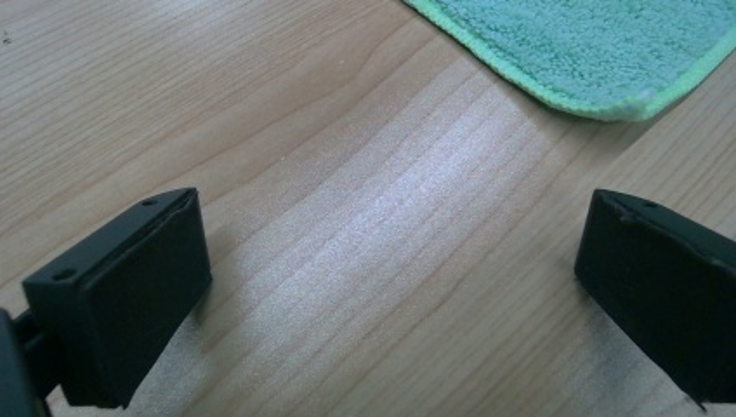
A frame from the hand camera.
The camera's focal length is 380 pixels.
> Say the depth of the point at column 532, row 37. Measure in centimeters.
12.8 centimetres, roughly.
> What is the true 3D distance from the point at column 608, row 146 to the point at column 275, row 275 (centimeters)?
Straight line: 10.4 centimetres.
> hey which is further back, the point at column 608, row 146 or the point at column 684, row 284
The point at column 608, row 146 is further away.
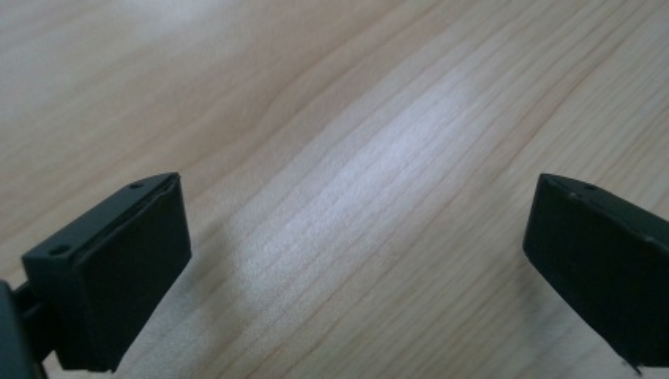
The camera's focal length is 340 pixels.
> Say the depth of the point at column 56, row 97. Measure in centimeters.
12.7 centimetres, roughly.
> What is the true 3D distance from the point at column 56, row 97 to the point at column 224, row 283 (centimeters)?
Straight line: 9.9 centimetres.
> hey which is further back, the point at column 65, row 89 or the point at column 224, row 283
The point at column 65, row 89 is further away.
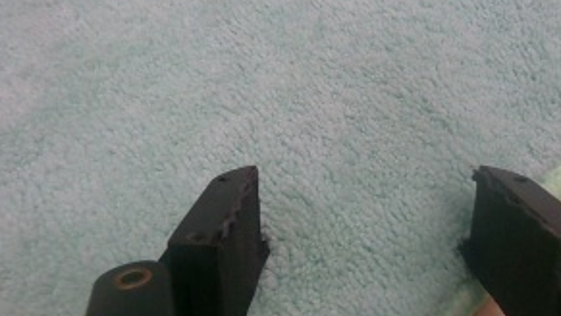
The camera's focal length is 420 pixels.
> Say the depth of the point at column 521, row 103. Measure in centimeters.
10.8 centimetres, roughly.
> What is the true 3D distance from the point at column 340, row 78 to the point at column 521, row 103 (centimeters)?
Straight line: 5.2 centimetres.
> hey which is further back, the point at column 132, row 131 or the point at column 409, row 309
The point at column 132, row 131 is further away.
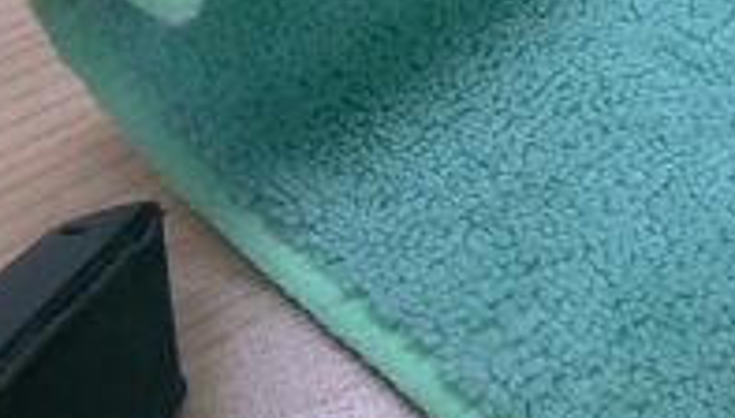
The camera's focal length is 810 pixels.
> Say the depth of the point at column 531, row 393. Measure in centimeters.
9.0 centimetres, roughly.
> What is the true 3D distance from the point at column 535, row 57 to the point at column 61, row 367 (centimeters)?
Straight line: 7.2 centimetres.
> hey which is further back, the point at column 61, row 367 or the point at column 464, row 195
The point at column 464, row 195 is further away.
